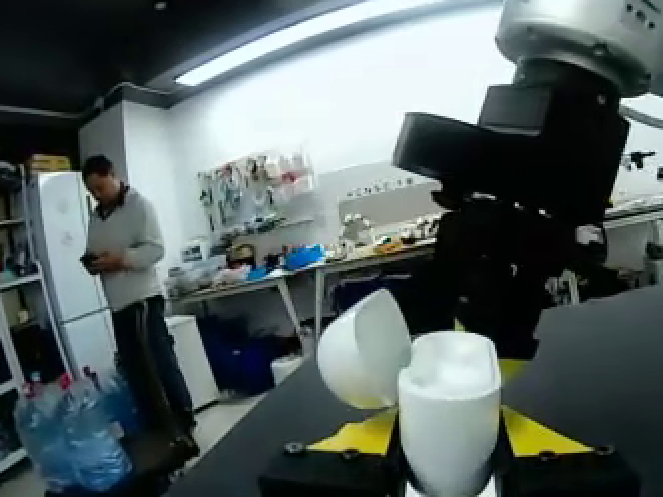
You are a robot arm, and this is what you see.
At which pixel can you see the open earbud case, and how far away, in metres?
column 447, row 419, 0.1 m
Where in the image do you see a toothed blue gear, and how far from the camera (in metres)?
I can't find the toothed blue gear in this picture.
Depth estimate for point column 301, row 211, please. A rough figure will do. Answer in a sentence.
I'd say 3.5 m.
